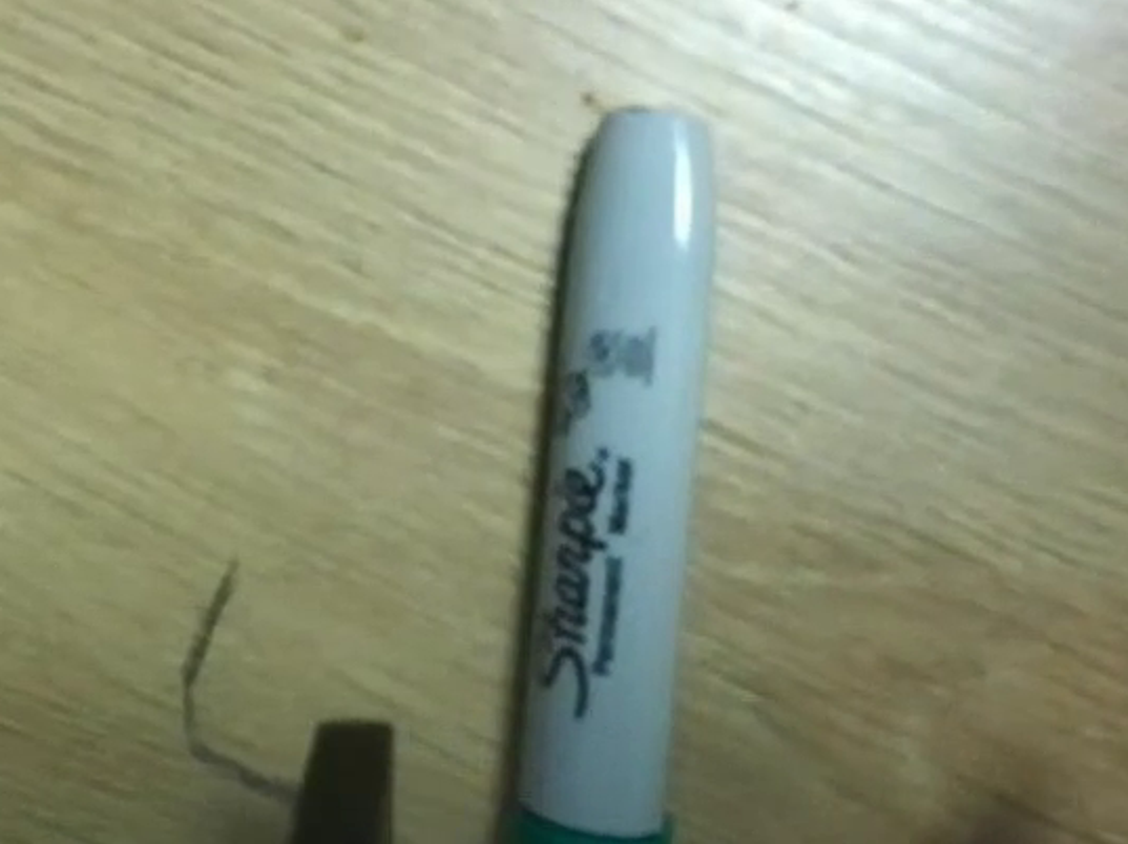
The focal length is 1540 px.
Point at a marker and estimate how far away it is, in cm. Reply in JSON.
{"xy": [589, 828], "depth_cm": 19.6}
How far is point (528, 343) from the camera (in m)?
0.20
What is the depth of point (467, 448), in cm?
19.9
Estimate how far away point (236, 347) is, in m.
0.20
